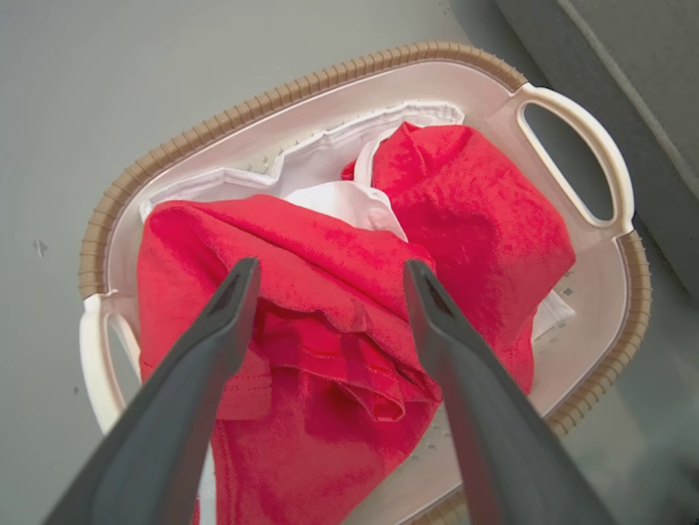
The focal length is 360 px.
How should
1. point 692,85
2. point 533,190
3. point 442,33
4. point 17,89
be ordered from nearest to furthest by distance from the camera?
point 533,190 < point 692,85 < point 17,89 < point 442,33

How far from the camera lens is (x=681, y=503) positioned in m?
0.392

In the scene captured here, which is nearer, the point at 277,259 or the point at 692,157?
the point at 277,259

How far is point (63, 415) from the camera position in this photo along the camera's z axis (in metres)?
0.283

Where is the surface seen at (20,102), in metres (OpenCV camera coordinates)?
(-0.336, -0.165, 0.330)

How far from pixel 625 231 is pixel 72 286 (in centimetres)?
43.8

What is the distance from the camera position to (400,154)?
23.9cm

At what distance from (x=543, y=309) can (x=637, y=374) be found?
10.62 inches

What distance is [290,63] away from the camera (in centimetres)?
40.5

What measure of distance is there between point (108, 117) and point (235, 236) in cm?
29.5

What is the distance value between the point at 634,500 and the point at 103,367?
20.83 inches

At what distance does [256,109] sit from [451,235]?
15.1 cm

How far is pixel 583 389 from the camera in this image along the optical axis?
193mm

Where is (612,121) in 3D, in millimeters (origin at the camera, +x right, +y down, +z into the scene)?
(246, -132, 346)

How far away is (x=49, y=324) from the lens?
0.969ft

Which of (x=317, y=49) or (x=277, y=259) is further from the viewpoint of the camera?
(x=317, y=49)

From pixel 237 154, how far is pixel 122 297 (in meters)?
0.123

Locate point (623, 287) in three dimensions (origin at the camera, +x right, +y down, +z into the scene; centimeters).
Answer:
(16.7, 1.6, 22.3)

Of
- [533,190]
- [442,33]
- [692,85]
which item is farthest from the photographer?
[442,33]

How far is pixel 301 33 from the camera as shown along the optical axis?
41.8 cm

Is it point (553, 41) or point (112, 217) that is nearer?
point (112, 217)

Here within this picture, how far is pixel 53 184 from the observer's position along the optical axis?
0.321 m

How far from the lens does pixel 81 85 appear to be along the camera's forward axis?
348 mm
